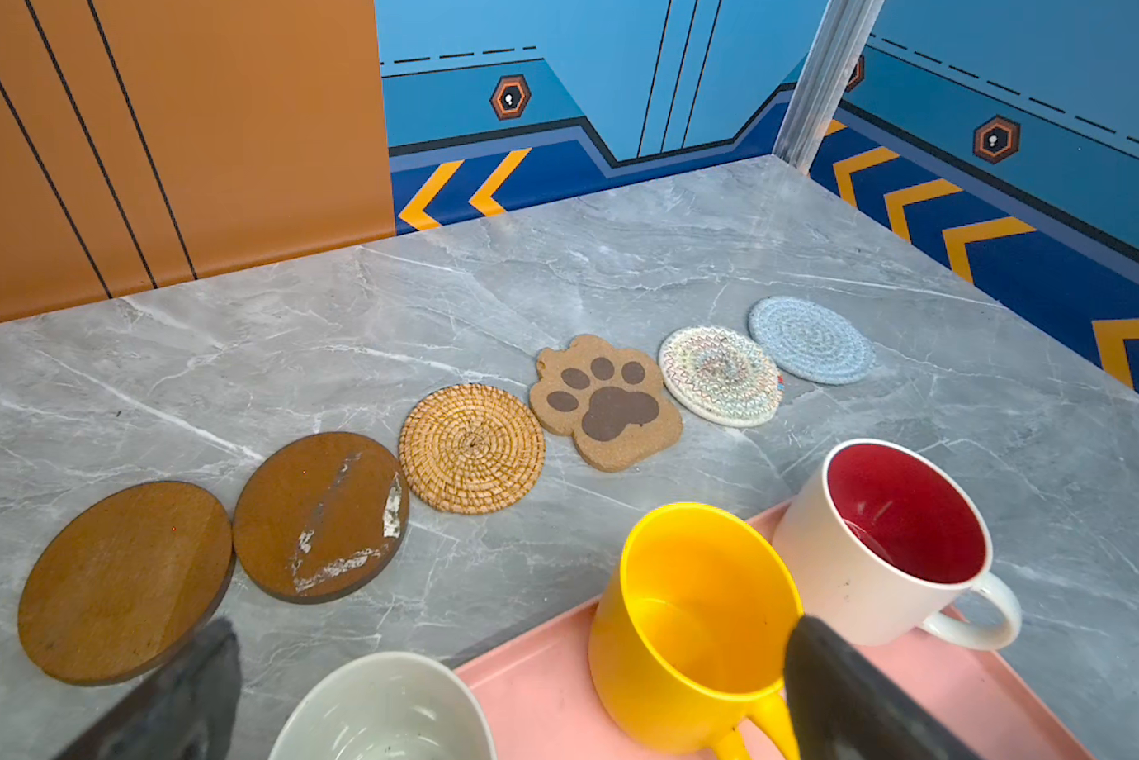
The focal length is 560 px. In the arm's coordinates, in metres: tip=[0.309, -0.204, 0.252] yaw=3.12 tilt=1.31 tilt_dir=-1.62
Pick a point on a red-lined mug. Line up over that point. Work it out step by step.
Red-lined mug: at (889, 532)
Spot straight below the gripper: below the picture
Gap right in the picture: about 0.251 m
Gap up in the picture: about 0.139 m
Picture right, in the arm's axes = (cos(yaw), sin(yaw)) = (cos(3.12), sin(3.12)) = (-1.000, 0.022)
Picture up, in the arm's axes = (-sin(yaw), cos(yaw)) = (-0.022, -1.000)
Move = gap right * picture right + gap up * picture up = 0.251 * (-1.000, 0.022) + 0.139 * (-0.022, -1.000) = (-0.254, -0.133) m
New position = tip + move = (0.309, -0.204) + (-0.254, -0.133) = (0.055, -0.337) m
Length of the move = sqrt((-0.254)^2 + (-0.133)^2) = 0.287 m
Already lined up (within 0.02 m)? 0.287 >= 0.02, so no
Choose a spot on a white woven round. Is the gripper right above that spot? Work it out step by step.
White woven round: at (724, 380)
Spot straight below the gripper: below the picture
Gap right in the picture: about 0.201 m
Gap up in the picture: about 0.284 m
Picture right, in the arm's axes = (cos(yaw), sin(yaw)) = (cos(3.12), sin(3.12)) = (-1.000, 0.022)
Picture up, in the arm's axes = (-sin(yaw), cos(yaw)) = (-0.022, -1.000)
Move = gap right * picture right + gap up * picture up = 0.201 * (-1.000, 0.022) + 0.284 * (-0.022, -1.000) = (-0.207, -0.280) m
New position = tip + move = (0.309, -0.204) + (-0.207, -0.280) = (0.102, -0.484) m
Length of the move = sqrt((-0.207)^2 + (-0.280)^2) = 0.348 m
Lined up (within 0.02 m)? 0.348 >= 0.02, so no
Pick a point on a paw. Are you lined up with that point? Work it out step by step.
Paw: at (597, 397)
Spot straight below the gripper: below the picture
Gap right in the picture: about 0.090 m
Gap up in the picture: about 0.262 m
Picture right, in the arm's axes = (cos(yaw), sin(yaw)) = (cos(3.12), sin(3.12)) = (-1.000, 0.022)
Picture up, in the arm's axes = (-sin(yaw), cos(yaw)) = (-0.022, -1.000)
Move = gap right * picture right + gap up * picture up = 0.090 * (-1.000, 0.022) + 0.262 * (-0.022, -1.000) = (-0.096, -0.260) m
New position = tip + move = (0.309, -0.204) + (-0.096, -0.260) = (0.213, -0.464) m
Length of the move = sqrt((-0.096)^2 + (-0.260)^2) = 0.277 m
Lined up (within 0.02 m)? 0.277 >= 0.02, so no
